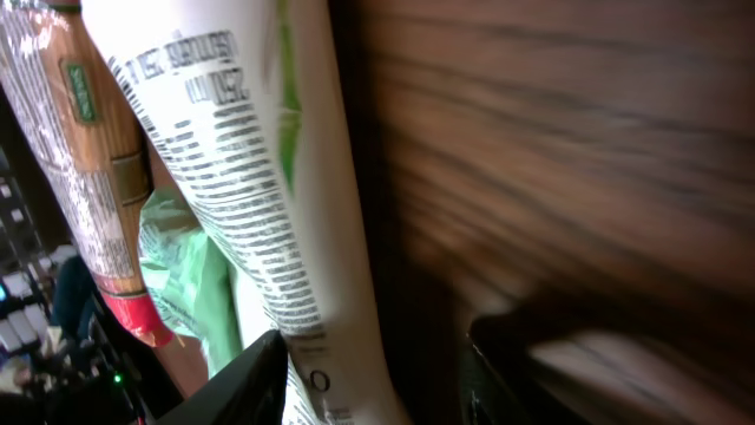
Q: How much do the fingers need to go left or right to get in line with the white tube? Reply in plain English.
A: Relative to the jaws, the side-to-side position of the white tube is 29 mm to the left.
Q: To have my jaws aim straight at the white tube, which way in my camera view: up or down? Reply in plain English.
A: From the wrist cam's viewpoint, getting the tool on the white tube means going up.
Q: How far forward is the white tube, measured from the fingertips along where the gripper points? Reply in plain English.
A: The white tube lies ahead of the gripper tips, along the gripper axis, by 7 mm.
